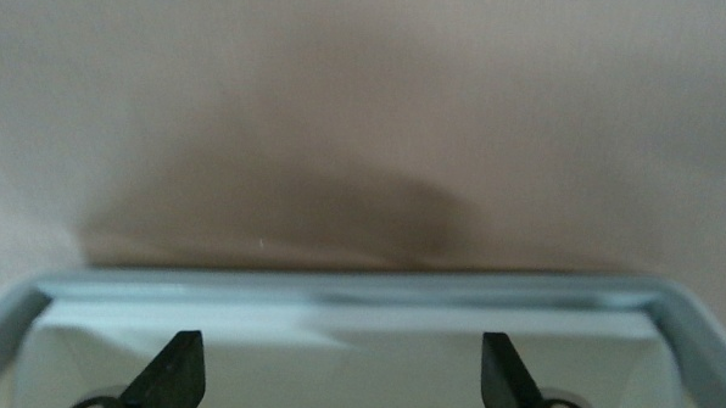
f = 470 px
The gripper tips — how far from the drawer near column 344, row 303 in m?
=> The drawer near column 344, row 303 is 0.030 m away.
